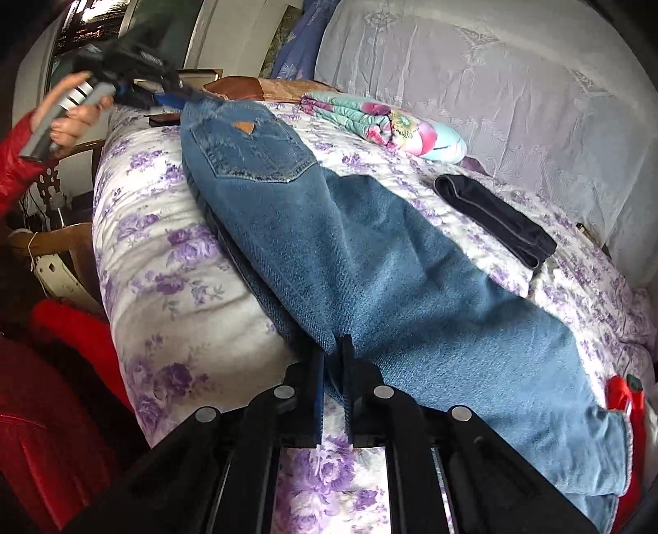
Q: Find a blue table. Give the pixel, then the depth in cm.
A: no blue table in this image
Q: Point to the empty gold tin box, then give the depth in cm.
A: can't see any empty gold tin box
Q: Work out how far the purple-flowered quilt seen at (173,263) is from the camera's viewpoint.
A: 13.6 cm
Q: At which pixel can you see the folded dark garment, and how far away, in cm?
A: (494,214), 38.5 cm
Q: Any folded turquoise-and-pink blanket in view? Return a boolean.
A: true
